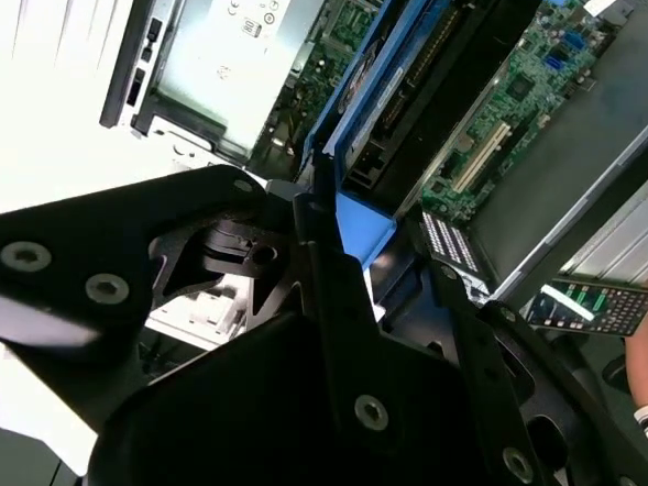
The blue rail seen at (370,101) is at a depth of 147 millimetres.
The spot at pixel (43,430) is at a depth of 67 millimetres.
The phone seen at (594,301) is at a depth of 565 millimetres.
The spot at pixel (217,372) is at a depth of 68 millimetres.
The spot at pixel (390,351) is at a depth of 87 millimetres.
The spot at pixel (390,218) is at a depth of 139 millimetres.
